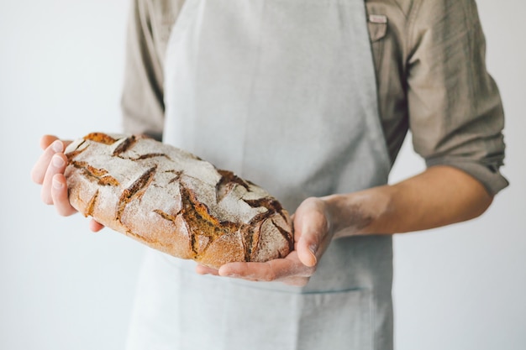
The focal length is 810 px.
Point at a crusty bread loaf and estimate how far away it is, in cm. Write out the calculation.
Location: (174, 201)
Edge pixels: (68, 159), (291, 243)
Size in the image = √((291 − 68)² + (243 − 159)²) = 238 px
Physical size ≈ 31.0 cm
Distance = focal length × physical size ÷ size in the image = 810 × 31.0 ÷ 238 = 105.5 cm
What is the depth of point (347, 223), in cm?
113.8
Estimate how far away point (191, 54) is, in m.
1.249
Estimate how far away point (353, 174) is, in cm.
123.9
